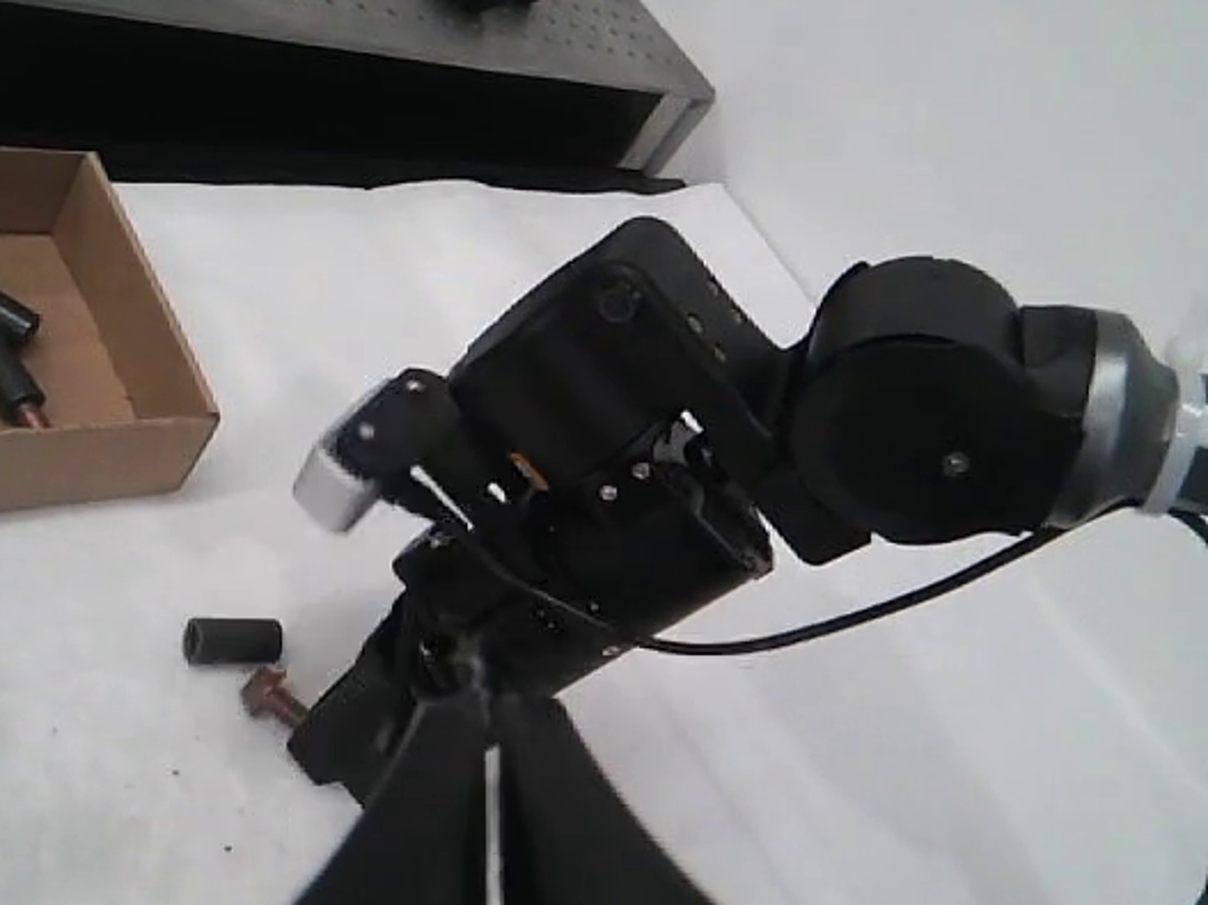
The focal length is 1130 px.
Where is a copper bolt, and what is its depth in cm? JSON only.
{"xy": [269, 699], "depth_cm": 42.4}
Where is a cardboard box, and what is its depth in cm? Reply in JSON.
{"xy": [33, 223], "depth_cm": 51.3}
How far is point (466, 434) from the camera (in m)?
0.306
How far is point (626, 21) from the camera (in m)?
0.935
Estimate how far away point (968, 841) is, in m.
0.603
